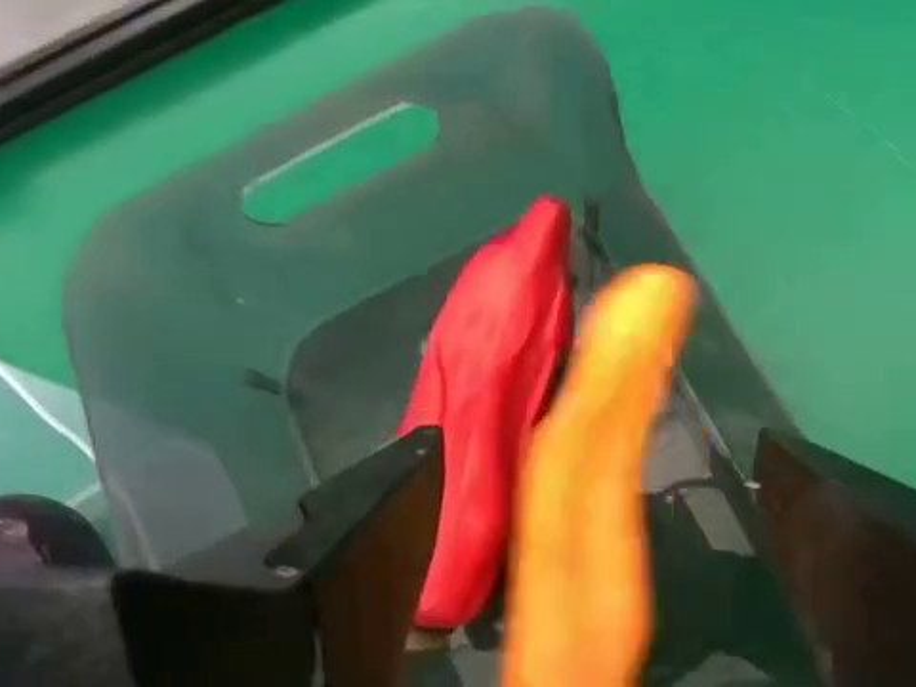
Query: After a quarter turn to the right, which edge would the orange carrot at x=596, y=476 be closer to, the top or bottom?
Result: Bottom
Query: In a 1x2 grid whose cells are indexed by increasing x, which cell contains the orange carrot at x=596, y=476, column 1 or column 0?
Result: Column 1
